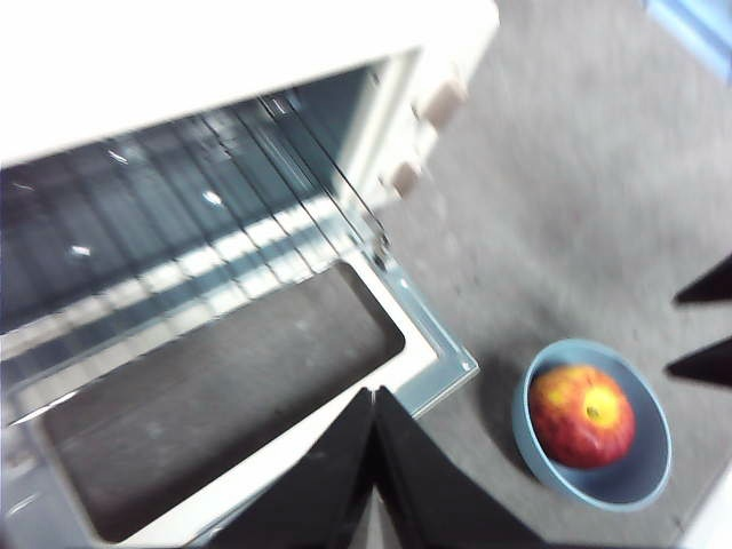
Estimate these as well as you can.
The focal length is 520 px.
Query: Find the depth of the bowl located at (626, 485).
Result: Approximately 38.7 centimeters
Query: What's the distance between the gripper's fingertips and the apple?
Result: Approximately 30.5 centimeters
Query: Which way should I jog the tool to line it up with the bowl, left or right?
Result: Right
Query: Up or down, and how much, to bring the fingers in line with the bowl in the wrist camera picture?
Result: Down: 21.1 centimeters
